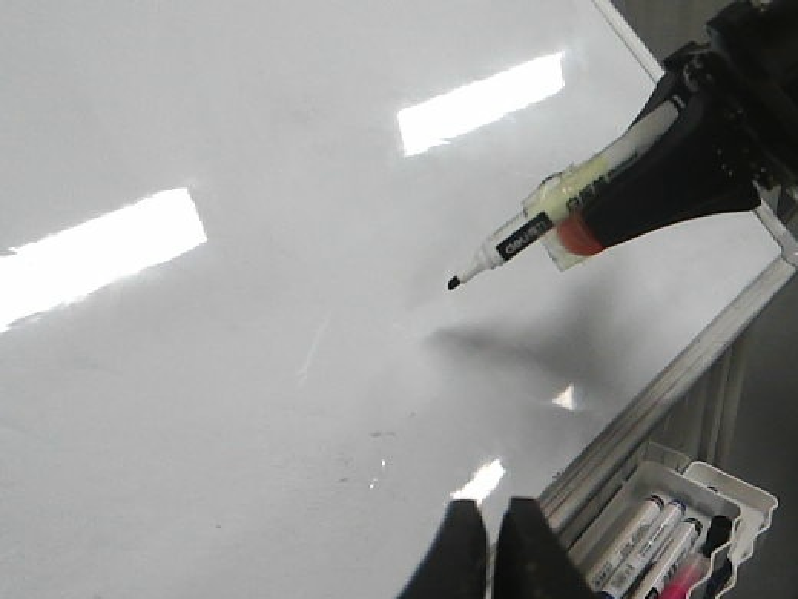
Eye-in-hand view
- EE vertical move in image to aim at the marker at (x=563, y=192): up
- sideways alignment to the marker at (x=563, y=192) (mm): right 36
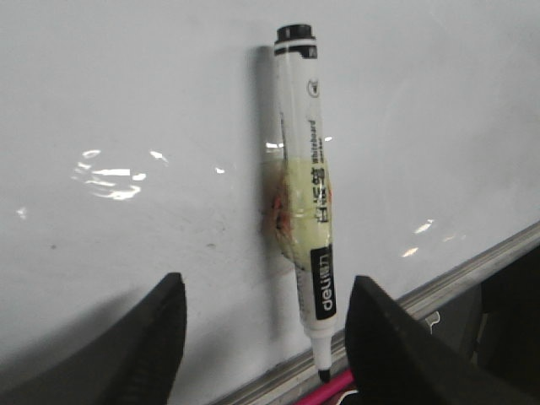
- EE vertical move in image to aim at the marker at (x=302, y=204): up
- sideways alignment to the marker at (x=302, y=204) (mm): right 13
